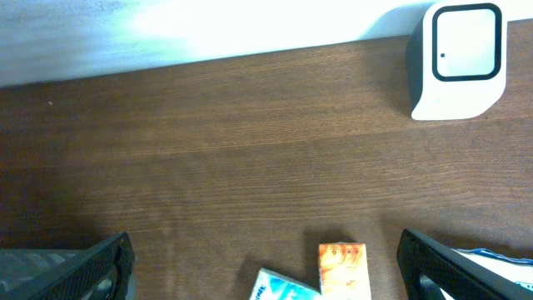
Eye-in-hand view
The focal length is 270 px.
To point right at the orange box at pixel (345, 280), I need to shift 0.087 m to the right and 0.189 m down.
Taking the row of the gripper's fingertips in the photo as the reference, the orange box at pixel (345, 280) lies below it.
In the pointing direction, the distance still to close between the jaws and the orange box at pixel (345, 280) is 0.135 m.
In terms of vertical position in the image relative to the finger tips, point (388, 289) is further down.
